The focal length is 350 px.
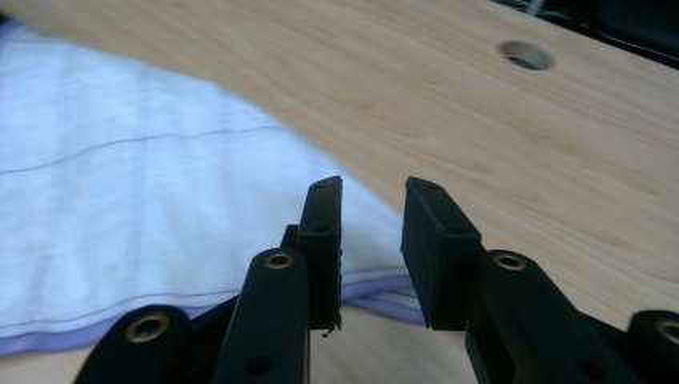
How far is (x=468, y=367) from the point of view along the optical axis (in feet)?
0.493

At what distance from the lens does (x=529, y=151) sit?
23.9 cm

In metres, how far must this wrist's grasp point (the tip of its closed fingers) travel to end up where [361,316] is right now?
0.069

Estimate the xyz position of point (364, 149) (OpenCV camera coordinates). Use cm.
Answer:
(1.6, -2.7, 22.4)

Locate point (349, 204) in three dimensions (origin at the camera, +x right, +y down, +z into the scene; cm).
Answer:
(0.6, 0.7, 19.5)

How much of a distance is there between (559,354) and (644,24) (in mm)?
1075

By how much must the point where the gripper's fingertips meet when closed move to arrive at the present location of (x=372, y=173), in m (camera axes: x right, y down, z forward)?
(0.011, -0.018, 0.100)

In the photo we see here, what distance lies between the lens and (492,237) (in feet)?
0.633

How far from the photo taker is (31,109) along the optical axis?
0.200m

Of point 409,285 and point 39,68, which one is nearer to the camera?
point 409,285

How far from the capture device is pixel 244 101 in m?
0.240

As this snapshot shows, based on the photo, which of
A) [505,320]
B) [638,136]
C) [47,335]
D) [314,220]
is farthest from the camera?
[638,136]

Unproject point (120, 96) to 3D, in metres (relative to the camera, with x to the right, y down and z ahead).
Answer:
(-0.133, -0.058, 0.211)

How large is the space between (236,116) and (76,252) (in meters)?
0.111

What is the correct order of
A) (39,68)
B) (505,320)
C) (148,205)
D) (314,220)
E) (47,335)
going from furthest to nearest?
1. (39,68)
2. (148,205)
3. (47,335)
4. (314,220)
5. (505,320)

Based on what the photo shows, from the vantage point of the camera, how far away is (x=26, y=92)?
0.205 meters

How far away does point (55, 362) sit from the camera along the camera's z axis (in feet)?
0.448

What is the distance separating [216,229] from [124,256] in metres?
0.044

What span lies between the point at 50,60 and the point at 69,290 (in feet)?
0.518

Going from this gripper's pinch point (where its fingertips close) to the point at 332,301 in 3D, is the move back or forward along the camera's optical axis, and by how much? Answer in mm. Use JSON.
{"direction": "back", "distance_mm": 36}

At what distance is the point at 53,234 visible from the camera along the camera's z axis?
0.553 feet

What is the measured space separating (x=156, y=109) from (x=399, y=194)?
0.510ft

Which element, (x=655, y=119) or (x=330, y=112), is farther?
(x=655, y=119)

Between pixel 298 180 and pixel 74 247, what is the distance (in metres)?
0.114

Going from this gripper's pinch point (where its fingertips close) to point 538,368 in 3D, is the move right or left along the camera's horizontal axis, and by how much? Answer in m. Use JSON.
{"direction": "right", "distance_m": 0.019}

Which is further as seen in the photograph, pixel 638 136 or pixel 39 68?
pixel 638 136

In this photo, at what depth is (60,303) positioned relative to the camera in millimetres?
150
